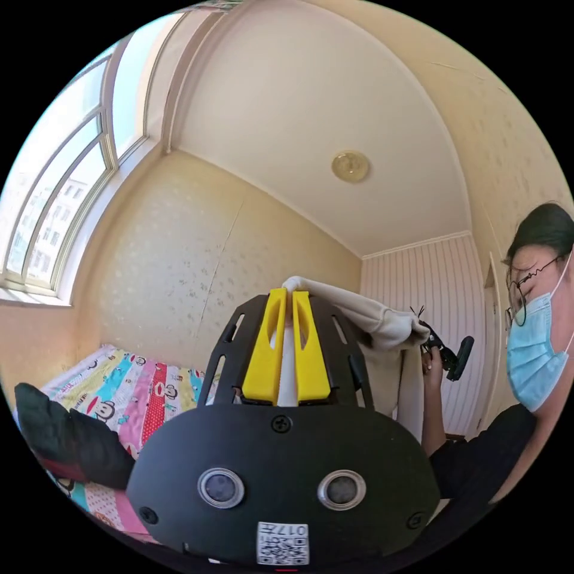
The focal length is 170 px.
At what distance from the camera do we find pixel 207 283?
70.68 inches

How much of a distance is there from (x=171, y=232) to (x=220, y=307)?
1050 mm

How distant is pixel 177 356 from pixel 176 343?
0.486 feet

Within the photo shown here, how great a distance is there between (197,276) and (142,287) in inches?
25.58

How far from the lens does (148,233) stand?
4.667 feet

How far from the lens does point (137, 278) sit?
1361 millimetres

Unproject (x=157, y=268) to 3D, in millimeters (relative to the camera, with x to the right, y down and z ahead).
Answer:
(-1431, -269, 1491)

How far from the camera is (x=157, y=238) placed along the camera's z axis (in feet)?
4.876

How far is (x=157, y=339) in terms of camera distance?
1.441 meters

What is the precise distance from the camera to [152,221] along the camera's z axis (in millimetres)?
1443

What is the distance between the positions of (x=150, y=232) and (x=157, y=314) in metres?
0.916

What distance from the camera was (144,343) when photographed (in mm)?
1347

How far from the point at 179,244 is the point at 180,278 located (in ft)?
1.280

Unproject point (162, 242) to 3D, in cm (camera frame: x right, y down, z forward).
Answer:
(-141.7, -56.2, 151.8)

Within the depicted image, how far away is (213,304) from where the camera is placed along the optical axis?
1.821 meters

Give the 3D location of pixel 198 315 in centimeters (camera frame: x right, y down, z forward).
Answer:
(-101.4, 24.9, 172.3)

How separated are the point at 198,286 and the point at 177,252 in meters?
0.457

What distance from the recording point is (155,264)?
1.480 metres
